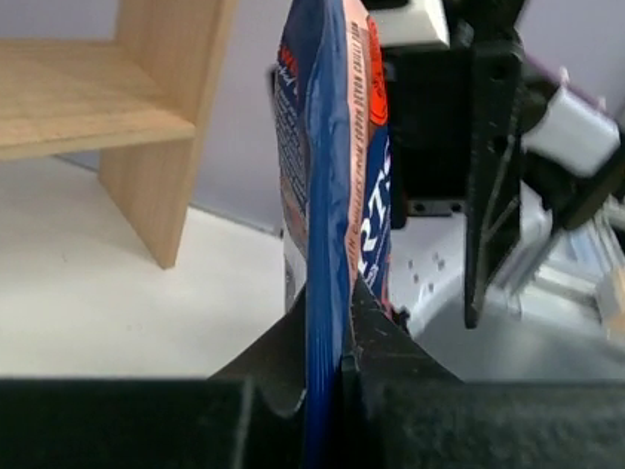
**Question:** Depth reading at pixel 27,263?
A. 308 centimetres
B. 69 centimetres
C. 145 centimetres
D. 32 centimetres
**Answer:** B. 69 centimetres

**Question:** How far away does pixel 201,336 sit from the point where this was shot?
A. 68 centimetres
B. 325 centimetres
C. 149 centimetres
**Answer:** A. 68 centimetres

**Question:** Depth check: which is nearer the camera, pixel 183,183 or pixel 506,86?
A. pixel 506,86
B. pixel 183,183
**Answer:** A. pixel 506,86

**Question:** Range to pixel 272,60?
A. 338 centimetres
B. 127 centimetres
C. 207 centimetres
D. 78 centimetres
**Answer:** D. 78 centimetres

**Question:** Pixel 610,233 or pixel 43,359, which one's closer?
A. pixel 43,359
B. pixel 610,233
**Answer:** A. pixel 43,359

